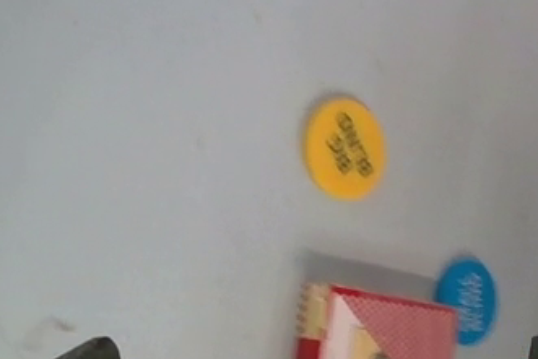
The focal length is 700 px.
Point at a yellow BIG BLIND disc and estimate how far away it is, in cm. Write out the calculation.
Pixel: (347, 148)
Edge pixels: (345, 98), (345, 198)
Span in the image = 198 − 98 = 100 px
Real span ≈ 5.0 cm
Distance from the camera = focal length × real span / span in the image = 700 × 5.0 / 100 = 35.0 cm
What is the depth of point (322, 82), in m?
0.34
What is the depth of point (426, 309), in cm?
36.2
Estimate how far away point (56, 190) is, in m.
0.27
